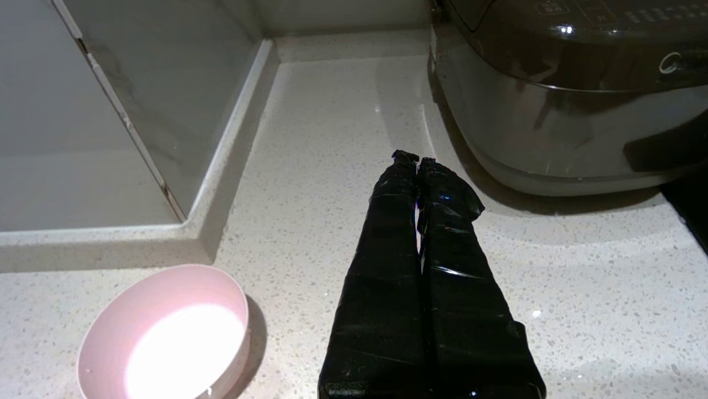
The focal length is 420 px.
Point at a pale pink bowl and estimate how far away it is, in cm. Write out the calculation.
Location: (190, 287)
Opposite edges: (87, 334), (249, 339)
Span in pixels = √((249 - 87)² + (339 - 334)²) = 162 px
True span ≈ 11.8 cm
Depth = focal length · true span / span in pixels = 420 · 11.8 / 162 = 30.6 cm
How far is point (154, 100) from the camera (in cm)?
30.7
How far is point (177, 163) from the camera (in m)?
0.335
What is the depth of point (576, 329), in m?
0.324
